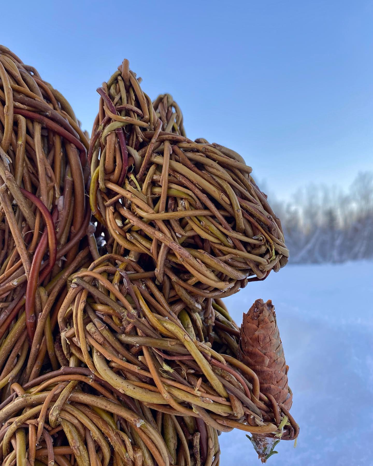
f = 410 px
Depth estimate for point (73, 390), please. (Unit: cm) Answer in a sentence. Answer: That's 29.1 centimetres.
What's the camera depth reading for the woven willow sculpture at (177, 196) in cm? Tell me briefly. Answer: Looks like 28.7 centimetres.
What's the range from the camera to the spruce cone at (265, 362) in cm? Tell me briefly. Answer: Looks like 29.3 centimetres.
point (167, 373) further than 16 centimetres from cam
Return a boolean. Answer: true
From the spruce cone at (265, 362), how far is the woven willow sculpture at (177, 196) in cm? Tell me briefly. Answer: roughly 13.3 centimetres
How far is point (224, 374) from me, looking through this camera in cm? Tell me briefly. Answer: 26.7 centimetres or so.
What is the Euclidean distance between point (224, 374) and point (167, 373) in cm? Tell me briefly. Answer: Roughly 3.7 centimetres.
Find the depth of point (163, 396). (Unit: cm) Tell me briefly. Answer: Somewhere near 26.2 centimetres.
